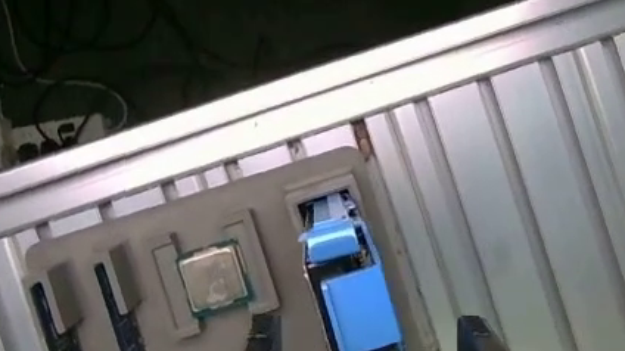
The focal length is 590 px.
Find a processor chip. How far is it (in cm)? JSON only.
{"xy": [211, 272], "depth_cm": 32.7}
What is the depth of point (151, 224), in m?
0.339
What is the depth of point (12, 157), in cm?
115.8
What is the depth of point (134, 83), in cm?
118.1
